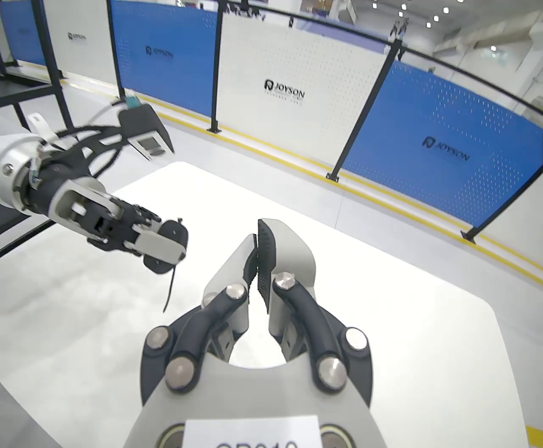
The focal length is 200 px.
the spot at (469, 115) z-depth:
108.4 cm.
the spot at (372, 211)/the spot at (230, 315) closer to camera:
The spot at (230, 315).
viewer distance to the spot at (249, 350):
31.2 cm.
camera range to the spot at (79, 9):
142.5 cm.
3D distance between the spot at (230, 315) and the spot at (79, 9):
260.0 cm.
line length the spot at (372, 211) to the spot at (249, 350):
189.0 cm.
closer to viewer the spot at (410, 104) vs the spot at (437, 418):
The spot at (437, 418).
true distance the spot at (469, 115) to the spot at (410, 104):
32.8 cm.
